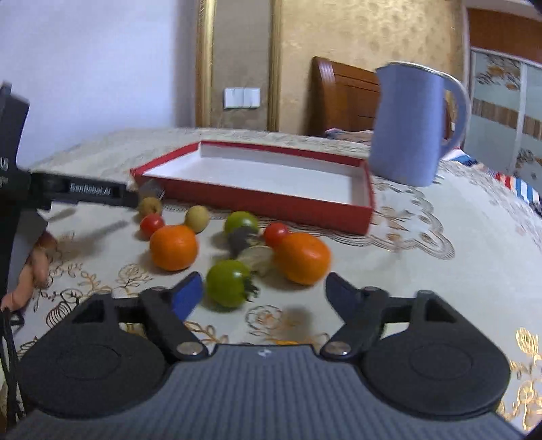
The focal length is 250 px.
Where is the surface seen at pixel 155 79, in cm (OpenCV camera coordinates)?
(-47.9, -60.2, 94.0)

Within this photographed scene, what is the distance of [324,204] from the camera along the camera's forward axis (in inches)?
10.10

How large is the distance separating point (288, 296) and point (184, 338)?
13.2cm

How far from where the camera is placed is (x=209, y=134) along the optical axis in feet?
2.38

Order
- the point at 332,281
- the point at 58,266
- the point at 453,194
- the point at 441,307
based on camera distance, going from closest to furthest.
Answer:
1. the point at 441,307
2. the point at 332,281
3. the point at 58,266
4. the point at 453,194

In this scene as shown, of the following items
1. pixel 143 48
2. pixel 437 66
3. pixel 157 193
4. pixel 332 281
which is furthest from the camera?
pixel 437 66

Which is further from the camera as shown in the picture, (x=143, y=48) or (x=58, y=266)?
(x=143, y=48)

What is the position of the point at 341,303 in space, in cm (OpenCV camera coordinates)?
(3.7, 4.3, 11.1)

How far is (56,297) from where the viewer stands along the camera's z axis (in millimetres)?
150

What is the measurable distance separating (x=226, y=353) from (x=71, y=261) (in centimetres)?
23.2

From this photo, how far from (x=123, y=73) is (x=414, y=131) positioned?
3.614ft

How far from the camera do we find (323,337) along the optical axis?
15.0 centimetres

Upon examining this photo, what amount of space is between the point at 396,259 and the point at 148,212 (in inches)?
10.60

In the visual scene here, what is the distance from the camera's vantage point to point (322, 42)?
116.5cm

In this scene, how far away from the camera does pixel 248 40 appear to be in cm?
96.4

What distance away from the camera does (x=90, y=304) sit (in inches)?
2.89

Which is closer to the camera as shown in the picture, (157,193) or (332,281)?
(332,281)

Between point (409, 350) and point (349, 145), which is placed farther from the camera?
point (349, 145)

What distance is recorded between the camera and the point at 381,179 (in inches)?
16.93

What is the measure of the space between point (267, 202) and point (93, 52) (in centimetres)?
109.7

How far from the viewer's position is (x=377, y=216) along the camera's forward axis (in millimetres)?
305

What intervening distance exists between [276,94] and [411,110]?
890mm

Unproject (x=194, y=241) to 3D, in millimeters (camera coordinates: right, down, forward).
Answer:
(-58, 23, 207)
